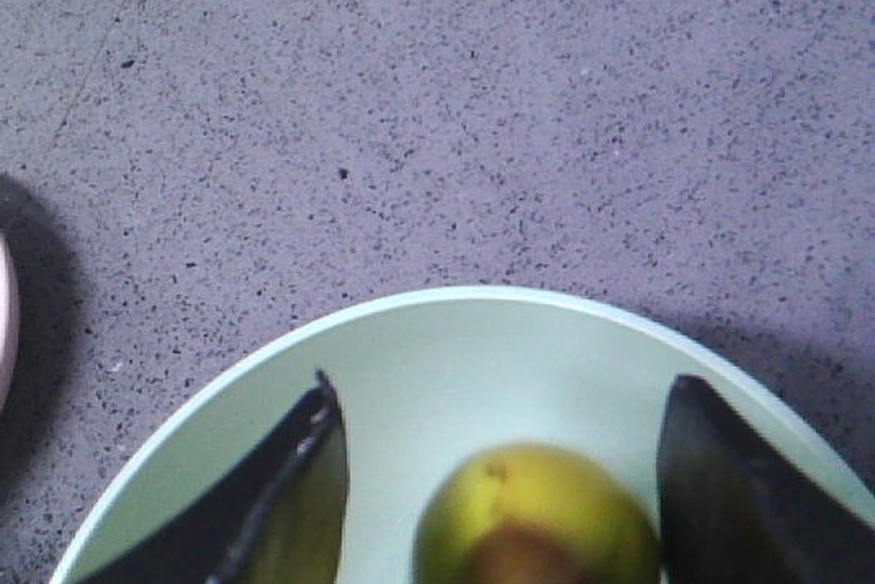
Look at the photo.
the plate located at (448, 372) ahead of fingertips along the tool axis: 3 in
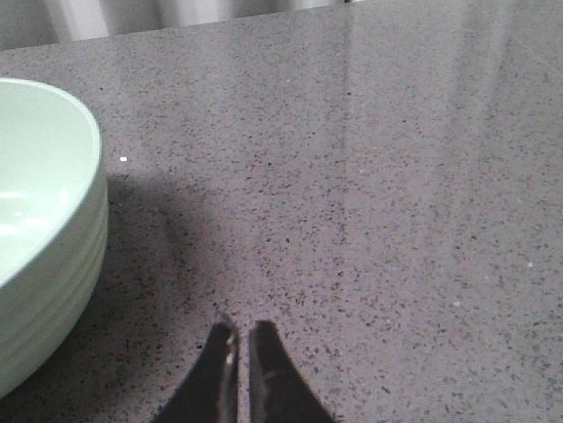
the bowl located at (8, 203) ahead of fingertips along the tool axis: 7 in
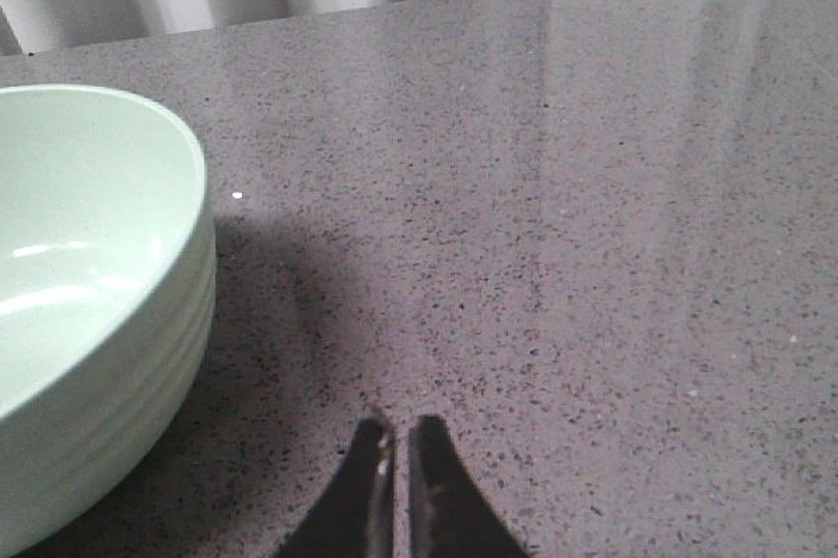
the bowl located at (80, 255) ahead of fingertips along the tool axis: 7 in
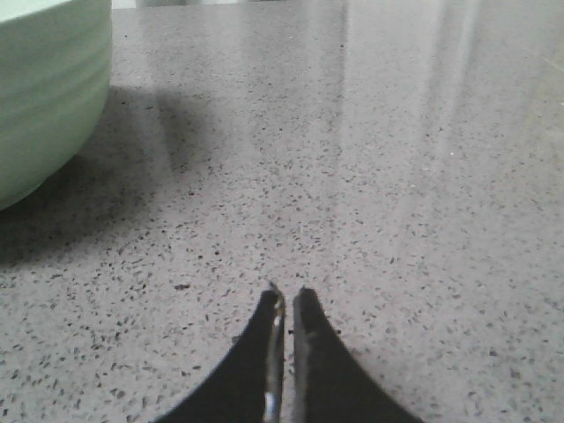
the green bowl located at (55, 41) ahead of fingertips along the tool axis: 3 in
